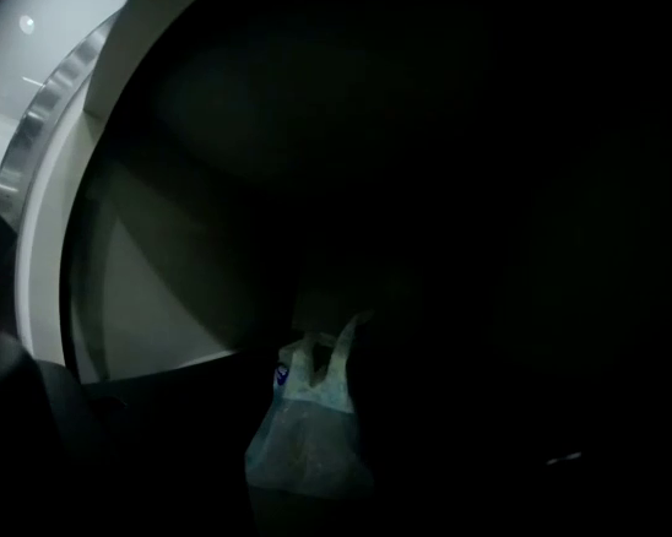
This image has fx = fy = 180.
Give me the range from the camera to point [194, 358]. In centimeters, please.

Measured from the camera, point [194, 358] is 18.1 cm away.

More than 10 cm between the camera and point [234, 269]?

Yes.

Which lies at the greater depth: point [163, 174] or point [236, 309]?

For point [163, 174] versus point [236, 309], the deeper object is point [236, 309].

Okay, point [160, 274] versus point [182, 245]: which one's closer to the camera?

Out of point [160, 274] and point [182, 245], closest to the camera is point [160, 274].

